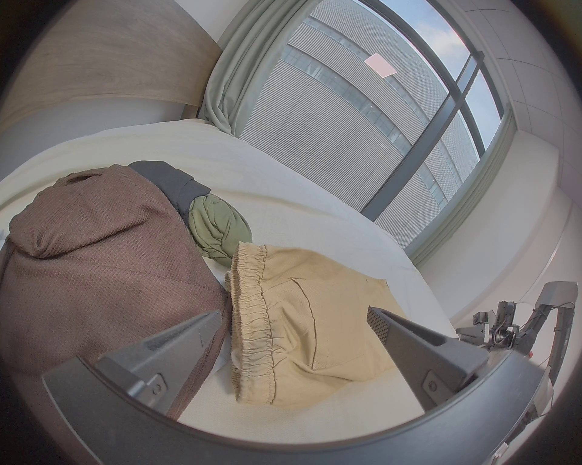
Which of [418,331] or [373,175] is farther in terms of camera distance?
[373,175]

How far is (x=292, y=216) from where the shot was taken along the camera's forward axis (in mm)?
441

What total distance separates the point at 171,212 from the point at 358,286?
0.355m

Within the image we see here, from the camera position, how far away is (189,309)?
0.393 feet

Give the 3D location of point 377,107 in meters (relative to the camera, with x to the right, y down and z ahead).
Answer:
(0.658, -0.955, 0.897)

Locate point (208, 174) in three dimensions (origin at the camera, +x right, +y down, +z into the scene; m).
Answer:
(-0.203, -0.146, 0.350)

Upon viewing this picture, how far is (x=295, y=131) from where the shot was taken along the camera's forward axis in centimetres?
100.7

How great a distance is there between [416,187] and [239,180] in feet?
5.206

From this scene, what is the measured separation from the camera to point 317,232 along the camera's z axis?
0.460 m

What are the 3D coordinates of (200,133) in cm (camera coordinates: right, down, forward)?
(-40.6, -45.0, 57.3)

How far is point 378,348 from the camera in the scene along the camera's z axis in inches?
7.62

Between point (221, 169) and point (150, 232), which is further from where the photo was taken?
point (221, 169)

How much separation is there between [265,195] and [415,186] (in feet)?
4.930

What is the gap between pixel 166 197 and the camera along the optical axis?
0.559 ft

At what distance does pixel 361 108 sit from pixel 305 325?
137.3 centimetres

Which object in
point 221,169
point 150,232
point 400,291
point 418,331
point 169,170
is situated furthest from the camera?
point 400,291

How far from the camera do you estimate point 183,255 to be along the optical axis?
151 mm

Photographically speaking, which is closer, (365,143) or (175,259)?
(175,259)

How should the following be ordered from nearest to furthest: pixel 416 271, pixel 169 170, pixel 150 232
pixel 150 232
pixel 169 170
pixel 416 271

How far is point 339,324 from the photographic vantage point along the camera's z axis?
17.7cm

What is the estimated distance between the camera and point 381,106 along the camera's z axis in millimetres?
894

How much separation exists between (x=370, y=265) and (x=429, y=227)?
1.498 meters

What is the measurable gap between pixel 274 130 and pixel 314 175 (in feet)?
1.524
